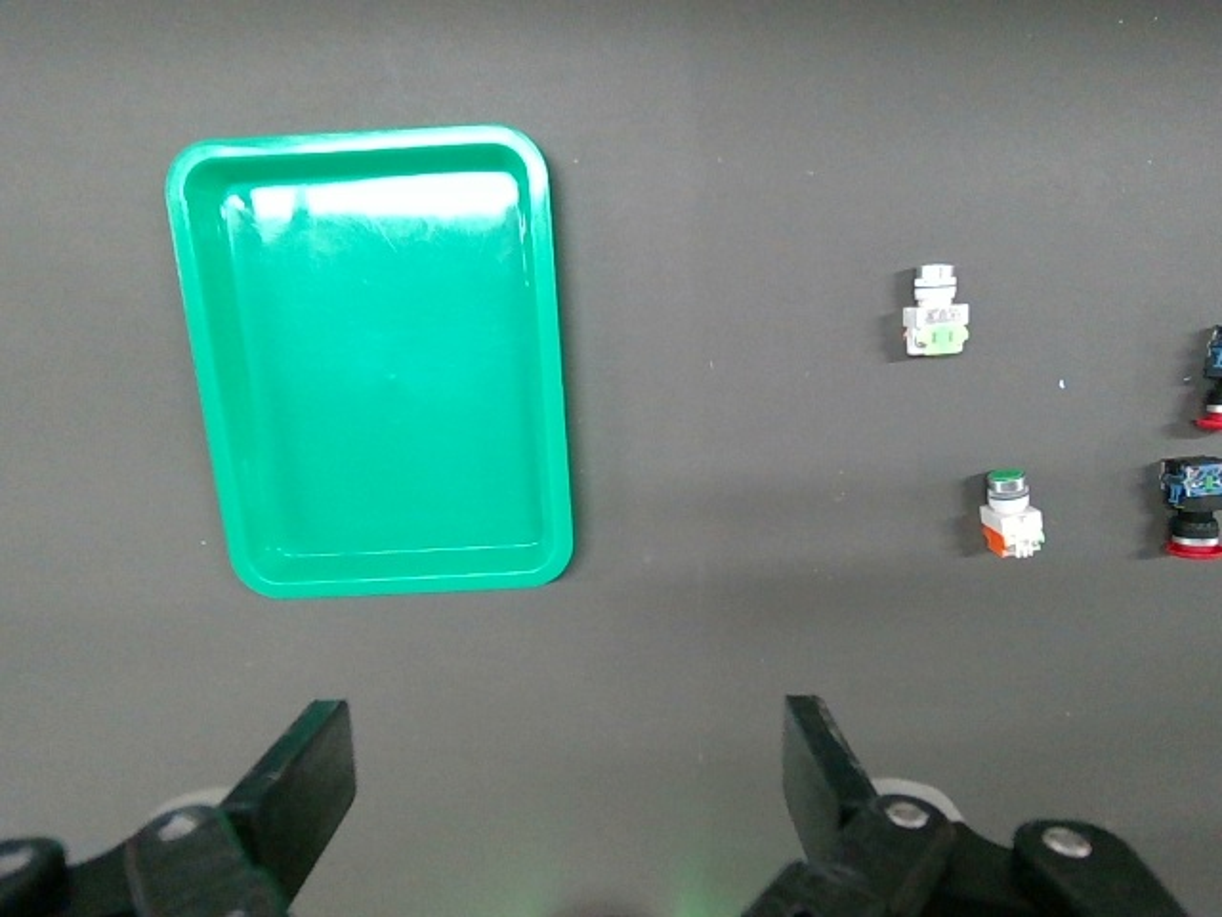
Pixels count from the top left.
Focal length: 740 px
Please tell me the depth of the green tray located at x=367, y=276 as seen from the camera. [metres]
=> 0.544 metres
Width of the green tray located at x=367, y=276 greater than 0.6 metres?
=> no
